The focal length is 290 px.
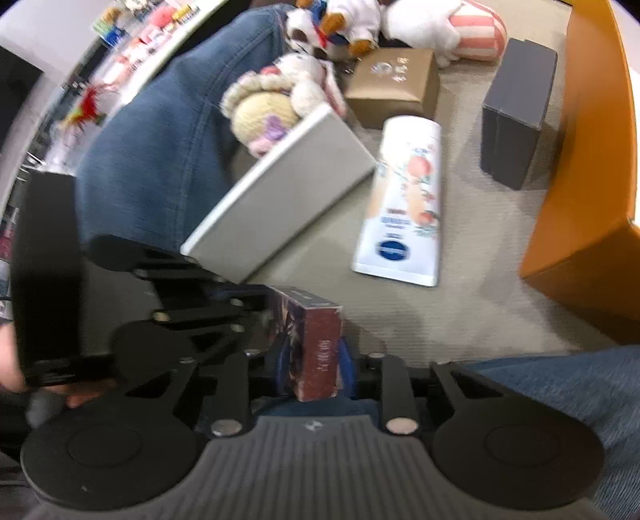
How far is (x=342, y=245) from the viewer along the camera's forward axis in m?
0.22

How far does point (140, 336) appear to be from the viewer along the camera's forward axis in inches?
5.55

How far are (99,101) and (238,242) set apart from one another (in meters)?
0.68

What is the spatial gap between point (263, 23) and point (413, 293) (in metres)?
0.37

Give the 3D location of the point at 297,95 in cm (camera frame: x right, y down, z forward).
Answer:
(-1.4, -12.6, 19.3)

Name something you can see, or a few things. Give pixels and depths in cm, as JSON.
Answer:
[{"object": "small patterned box", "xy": [315, 344], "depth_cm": 12.7}]

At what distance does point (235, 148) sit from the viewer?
0.894ft

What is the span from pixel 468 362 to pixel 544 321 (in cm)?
6.0

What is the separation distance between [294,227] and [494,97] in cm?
16.1

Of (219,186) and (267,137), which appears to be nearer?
(267,137)

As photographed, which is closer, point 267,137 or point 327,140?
point 327,140

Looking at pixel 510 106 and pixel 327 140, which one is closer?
pixel 510 106

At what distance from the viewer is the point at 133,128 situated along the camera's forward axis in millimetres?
212

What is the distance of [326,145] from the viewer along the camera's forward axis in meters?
0.18

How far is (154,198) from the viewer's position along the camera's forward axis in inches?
8.65

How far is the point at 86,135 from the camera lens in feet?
1.74

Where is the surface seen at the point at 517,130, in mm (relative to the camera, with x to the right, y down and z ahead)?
(105, -72, 118)

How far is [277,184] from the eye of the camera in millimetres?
184
